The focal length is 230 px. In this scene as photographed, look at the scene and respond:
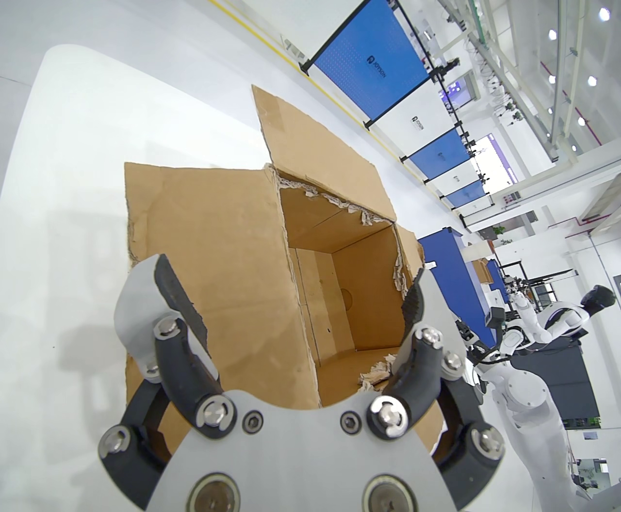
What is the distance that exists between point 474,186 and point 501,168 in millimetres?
807

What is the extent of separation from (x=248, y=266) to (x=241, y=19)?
3.041 meters

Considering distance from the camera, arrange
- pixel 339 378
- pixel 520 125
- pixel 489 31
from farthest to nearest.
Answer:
pixel 520 125 > pixel 489 31 > pixel 339 378

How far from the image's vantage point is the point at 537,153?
4.901 meters

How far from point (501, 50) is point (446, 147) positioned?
3.105 m

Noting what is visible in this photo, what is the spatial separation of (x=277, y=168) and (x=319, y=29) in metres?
3.262

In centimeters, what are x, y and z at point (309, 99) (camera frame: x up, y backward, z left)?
(182.4, -252.6, -8.1)

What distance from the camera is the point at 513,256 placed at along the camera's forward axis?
213.09 inches

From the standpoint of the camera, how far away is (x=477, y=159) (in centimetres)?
525.5

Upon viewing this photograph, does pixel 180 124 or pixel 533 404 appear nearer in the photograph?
pixel 180 124

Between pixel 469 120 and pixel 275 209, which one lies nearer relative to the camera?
pixel 275 209

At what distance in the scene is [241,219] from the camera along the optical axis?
192 millimetres

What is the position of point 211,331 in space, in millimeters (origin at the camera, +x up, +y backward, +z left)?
(-46, -154, 60)

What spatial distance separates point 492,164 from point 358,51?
459.6cm

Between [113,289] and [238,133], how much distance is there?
37.2 centimetres

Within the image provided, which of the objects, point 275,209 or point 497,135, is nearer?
point 275,209

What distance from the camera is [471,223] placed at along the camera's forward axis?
587.4cm

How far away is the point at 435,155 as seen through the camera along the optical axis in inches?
172.41

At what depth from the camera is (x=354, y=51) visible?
2566mm

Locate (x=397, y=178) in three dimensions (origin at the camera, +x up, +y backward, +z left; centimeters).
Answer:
(142.3, -385.3, -159.6)

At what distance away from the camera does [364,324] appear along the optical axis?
18.33 inches

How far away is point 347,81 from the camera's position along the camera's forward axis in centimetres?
291.5

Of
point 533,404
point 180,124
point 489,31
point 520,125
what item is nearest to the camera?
point 180,124
